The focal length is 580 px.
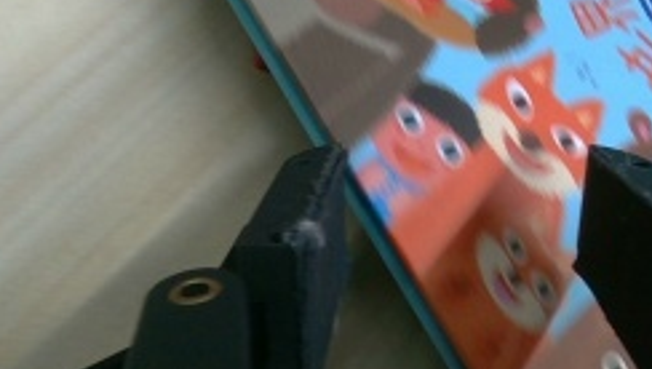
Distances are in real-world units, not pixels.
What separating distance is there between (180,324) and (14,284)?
6.6 cm

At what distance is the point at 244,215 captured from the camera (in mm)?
131

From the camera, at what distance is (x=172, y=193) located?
0.129 meters

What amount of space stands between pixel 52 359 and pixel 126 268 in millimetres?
20

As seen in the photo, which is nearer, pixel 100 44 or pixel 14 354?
pixel 14 354

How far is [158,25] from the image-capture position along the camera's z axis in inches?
5.47

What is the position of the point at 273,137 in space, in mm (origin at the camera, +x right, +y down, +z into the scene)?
(-12, -11, 138)

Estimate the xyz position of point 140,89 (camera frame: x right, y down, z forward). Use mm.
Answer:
(-40, -21, 134)

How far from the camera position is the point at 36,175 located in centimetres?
12.3

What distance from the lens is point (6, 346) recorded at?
0.113 metres

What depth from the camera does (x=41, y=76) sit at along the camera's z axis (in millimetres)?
129

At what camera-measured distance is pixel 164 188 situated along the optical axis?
0.422ft

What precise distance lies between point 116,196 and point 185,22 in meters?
0.044

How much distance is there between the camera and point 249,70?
14.2 cm

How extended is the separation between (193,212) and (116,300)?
22 millimetres

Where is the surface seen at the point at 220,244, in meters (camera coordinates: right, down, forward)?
(-0.022, 0.012, 0.128)

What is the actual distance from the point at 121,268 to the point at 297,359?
6.0 cm

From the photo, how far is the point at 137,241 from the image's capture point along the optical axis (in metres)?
0.124

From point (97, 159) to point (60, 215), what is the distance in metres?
0.013
